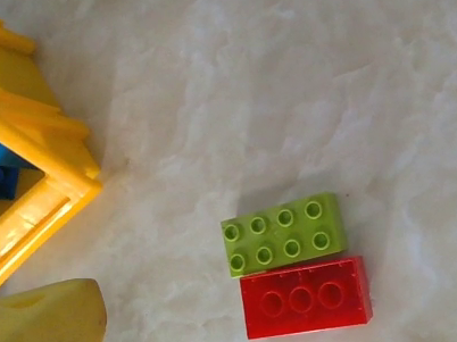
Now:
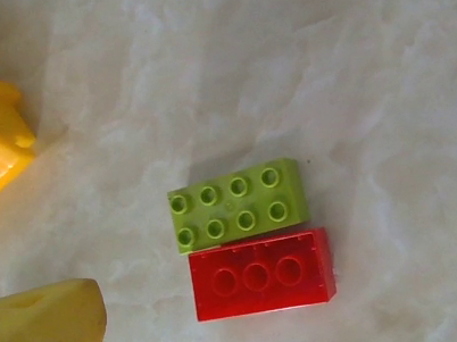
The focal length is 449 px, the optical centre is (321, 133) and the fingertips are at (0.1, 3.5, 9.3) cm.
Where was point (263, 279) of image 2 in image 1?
[307, 302]
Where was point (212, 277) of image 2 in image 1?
[260, 299]
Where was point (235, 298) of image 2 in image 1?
[282, 318]
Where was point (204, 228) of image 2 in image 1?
[254, 255]
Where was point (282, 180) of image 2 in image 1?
[324, 212]
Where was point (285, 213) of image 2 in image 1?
[328, 242]
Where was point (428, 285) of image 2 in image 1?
out of view
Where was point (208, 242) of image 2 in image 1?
[258, 267]
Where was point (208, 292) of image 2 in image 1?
[257, 313]
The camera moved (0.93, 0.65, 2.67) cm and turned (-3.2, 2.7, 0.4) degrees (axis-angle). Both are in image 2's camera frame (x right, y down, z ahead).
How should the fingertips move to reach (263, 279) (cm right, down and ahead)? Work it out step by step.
Same point in image 1: (307, 302)
Lens distortion: small
Corrected for the turn = (307, 302) rotated by (3.2, -2.7, -0.4) degrees = (287, 274)
Parallax in x = 287 − 263 = 24 px
Pixels from centre = 287 − 321 = -34 px
Depth = (focal length × move right − pixels from centre × move ahead) ÷ parallax = (449 × 0.93 − (-34) × 2.67) ÷ 24 = (417.57 − (-90.78)) ÷ 24 = 508.35 ÷ 24 = 21.2 cm
Right of the camera = (x − centre x) × depth ÷ focal length = (263 − 321) × 21.2 ÷ 449 = -2.7 cm
Down from the camera = (y − centre y) × depth ÷ focal length = (279 − 133) × 21.2 ÷ 449 = 6.9 cm
From the fingertips = (right, down, depth) − fingertips = (-2.7, 6.9, 21.2) − (0.1, 3.5, 9.3) = (-2.8, 3.4, 11.9) cm
Would closing now pinch that exact spot? no
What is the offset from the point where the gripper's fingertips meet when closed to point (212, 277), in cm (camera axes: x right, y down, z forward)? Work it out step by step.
Same point in image 1: (260, 299)
Lens distortion: small
Corrected for the turn = (260, 299) rotated by (3.2, -2.7, -0.4) degrees = (241, 273)
Parallax in x = 241 − 212 = 29 px
Pixels from centre = 241 − 321 = -80 px
Depth = (focal length × move right − pixels from centre × move ahead) ÷ parallax = (449 × 0.93 − (-80) × 2.67) ÷ 29 = (417.57 − (-213.6)) ÷ 29 = 631.17 ÷ 29 = 21.8 cm
Right of the camera ≈ -5.4 cm
Down from the camera ≈ 7.1 cm
From the fingertips = (right, down, depth) − fingertips = (-5.4, 7.1, 21.8) − (0.1, 3.5, 9.3) = (-5.5, 3.6, 12.5) cm
Would closing now pinch that exact spot? no
